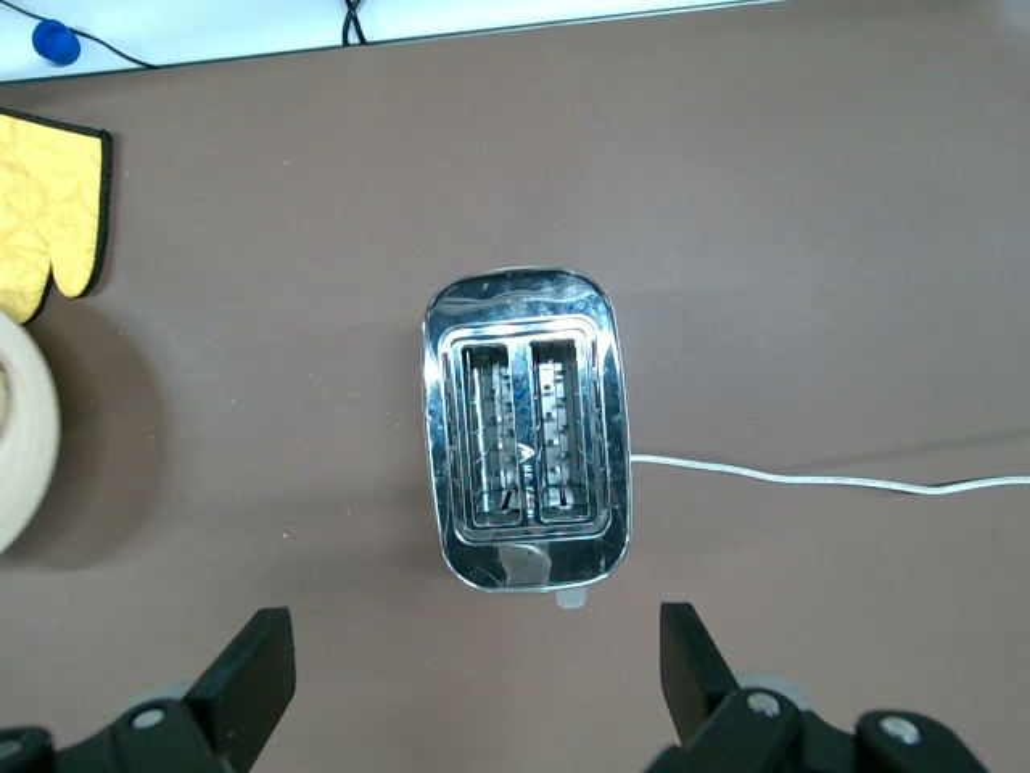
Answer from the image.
- What's the minimum gripper opening that fits around the toaster? I need it in centimeters. No need to be exact. Tell me briefly.
- Somewhere near 15 centimeters.
- For this image, determine the depth of the toaster. I need it in centimeters. No need to be exact. Tell me briefly.
- Approximately 47 centimeters.
- Length of the toaster? I need it in centimeters. No need to be exact. Tell me briefly.
- Best guess, 25 centimeters.
